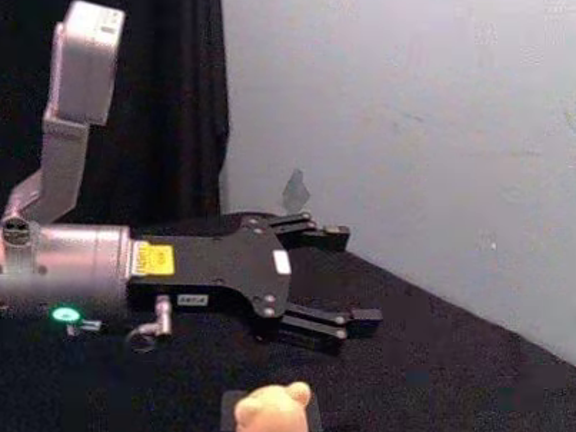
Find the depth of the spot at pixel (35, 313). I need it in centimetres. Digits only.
31.2

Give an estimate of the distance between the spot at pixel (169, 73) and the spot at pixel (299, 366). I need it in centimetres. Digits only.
63.0

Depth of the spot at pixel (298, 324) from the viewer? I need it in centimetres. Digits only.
32.1

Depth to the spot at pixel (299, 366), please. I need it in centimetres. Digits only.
48.6

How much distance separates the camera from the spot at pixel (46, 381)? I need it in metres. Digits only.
0.447

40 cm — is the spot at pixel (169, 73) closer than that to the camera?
No

